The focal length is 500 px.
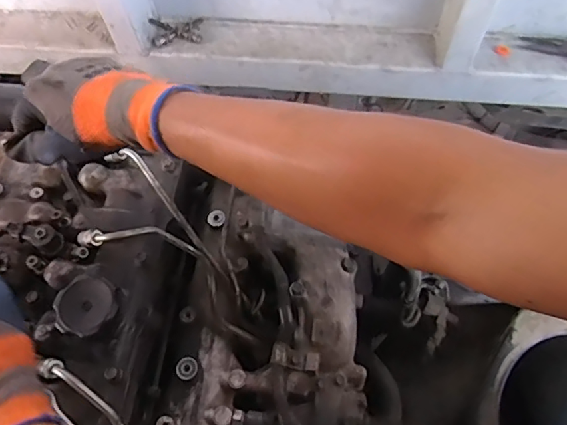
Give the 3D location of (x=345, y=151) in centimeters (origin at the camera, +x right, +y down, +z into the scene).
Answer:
(3.4, -3.4, 28.1)

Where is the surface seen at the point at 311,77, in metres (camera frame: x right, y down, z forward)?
(0.043, -0.213, 0.792)

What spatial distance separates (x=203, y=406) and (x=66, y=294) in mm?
190

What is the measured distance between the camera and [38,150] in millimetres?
411

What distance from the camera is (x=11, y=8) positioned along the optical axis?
835 millimetres

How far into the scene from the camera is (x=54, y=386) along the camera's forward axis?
49.8cm

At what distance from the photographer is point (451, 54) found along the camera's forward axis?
2.345ft

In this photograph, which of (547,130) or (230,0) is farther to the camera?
(547,130)

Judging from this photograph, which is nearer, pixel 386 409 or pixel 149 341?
pixel 149 341

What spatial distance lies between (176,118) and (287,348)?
30.6cm

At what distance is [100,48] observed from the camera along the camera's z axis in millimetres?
804

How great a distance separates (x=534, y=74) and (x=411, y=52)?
6.97 inches

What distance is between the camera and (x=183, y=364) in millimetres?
553

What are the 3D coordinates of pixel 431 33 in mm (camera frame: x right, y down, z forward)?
(224, -271, 762)

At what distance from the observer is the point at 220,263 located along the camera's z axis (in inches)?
23.41

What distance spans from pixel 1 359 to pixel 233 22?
0.611 meters

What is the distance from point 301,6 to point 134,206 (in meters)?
0.398

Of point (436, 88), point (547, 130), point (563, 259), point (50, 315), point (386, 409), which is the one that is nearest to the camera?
point (563, 259)

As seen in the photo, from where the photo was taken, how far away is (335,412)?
0.564 m

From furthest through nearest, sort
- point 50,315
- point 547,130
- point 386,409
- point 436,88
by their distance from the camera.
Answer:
point 547,130 → point 436,88 → point 386,409 → point 50,315

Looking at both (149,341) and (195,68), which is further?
(195,68)

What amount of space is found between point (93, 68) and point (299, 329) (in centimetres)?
35.5

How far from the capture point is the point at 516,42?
746mm
